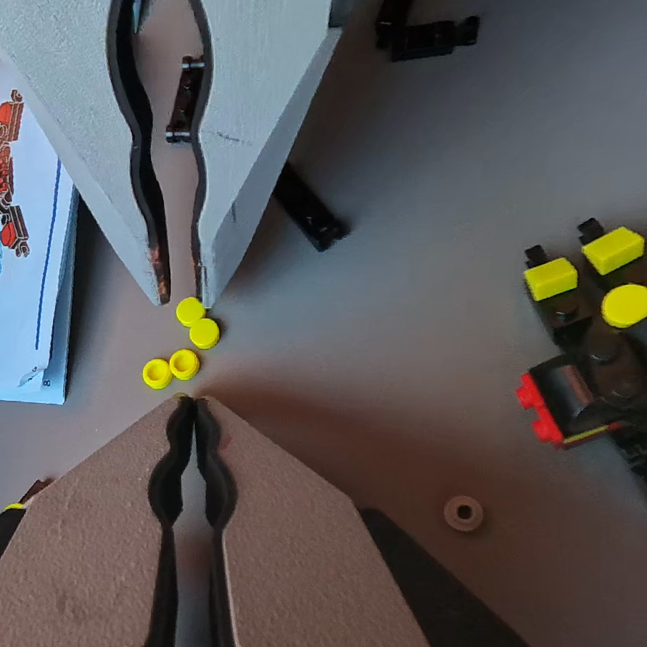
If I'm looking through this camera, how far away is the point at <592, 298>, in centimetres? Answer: 15 centimetres.
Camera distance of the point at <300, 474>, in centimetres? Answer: 10 centimetres.
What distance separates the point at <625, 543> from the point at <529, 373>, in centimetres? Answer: 4 centimetres.
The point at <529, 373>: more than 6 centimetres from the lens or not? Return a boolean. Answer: True
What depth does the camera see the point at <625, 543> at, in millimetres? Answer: 132 millimetres.
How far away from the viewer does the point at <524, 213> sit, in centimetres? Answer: 17 centimetres.
